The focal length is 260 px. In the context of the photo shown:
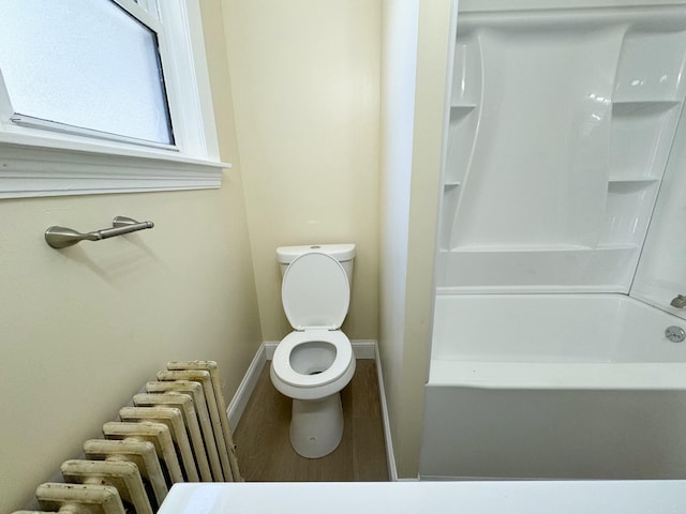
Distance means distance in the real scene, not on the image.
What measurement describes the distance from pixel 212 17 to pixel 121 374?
57.8 inches

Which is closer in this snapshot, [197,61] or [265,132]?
[197,61]

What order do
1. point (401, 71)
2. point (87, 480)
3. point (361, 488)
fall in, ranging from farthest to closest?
point (401, 71), point (87, 480), point (361, 488)

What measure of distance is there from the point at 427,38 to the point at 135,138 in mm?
917

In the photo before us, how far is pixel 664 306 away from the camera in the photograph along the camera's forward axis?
1.32 m

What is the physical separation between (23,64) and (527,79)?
5.99 ft

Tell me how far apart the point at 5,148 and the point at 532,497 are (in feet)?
3.20

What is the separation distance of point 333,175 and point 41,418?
1.33m

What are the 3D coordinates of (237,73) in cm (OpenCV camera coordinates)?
(-54, -94, 133)

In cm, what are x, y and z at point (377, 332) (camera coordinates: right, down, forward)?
(23, 50, 171)

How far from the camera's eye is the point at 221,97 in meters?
1.24

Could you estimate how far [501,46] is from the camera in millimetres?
1260

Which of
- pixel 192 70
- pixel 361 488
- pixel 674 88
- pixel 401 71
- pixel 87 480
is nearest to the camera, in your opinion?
pixel 361 488

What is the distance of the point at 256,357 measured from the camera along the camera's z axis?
5.35ft

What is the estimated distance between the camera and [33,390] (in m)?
0.48

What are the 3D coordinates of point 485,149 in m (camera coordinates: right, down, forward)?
(0.75, -0.57, 1.38)

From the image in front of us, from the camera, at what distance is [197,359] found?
1008mm

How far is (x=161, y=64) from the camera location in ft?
3.30

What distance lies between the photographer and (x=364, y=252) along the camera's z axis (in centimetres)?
158

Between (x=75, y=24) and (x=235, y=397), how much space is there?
1.48 m

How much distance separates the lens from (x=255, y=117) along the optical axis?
138 centimetres

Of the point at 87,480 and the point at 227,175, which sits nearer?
the point at 87,480
